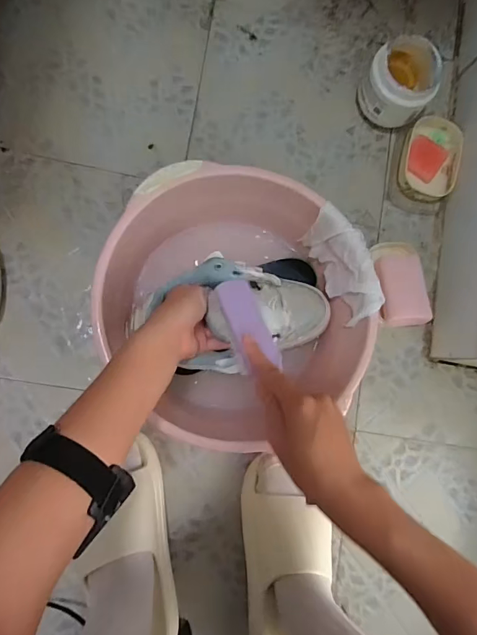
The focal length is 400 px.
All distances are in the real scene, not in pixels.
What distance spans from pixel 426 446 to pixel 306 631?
315 millimetres

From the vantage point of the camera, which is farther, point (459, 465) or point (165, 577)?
point (459, 465)

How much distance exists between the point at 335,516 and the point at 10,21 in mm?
723

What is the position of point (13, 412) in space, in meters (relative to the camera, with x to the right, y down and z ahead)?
(-0.285, 0.121, 0.512)

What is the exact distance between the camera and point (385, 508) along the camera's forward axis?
309 millimetres

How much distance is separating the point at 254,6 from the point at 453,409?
27.02 inches

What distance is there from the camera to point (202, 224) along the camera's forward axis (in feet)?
1.76

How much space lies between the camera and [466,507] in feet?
1.96

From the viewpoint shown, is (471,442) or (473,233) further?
(471,442)

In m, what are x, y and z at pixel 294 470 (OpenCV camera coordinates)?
(0.046, 0.126, 0.331)

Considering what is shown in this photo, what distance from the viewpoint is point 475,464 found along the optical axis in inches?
23.83

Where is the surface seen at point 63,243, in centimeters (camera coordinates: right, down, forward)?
(-23.7, -10.0, 54.5)

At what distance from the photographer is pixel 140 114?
579 millimetres

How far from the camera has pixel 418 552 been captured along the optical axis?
289 mm

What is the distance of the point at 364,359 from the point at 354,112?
1.333 feet

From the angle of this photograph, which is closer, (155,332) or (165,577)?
(155,332)

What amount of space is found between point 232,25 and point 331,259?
1.352 feet

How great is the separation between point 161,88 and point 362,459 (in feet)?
2.00

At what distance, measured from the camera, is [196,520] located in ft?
1.74

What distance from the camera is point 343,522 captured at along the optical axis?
31.1cm

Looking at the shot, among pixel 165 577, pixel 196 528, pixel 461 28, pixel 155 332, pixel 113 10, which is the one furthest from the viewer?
pixel 461 28

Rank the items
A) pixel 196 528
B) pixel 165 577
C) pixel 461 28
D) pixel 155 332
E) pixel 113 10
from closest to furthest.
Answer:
pixel 155 332, pixel 165 577, pixel 196 528, pixel 113 10, pixel 461 28

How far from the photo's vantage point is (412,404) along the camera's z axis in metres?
0.59
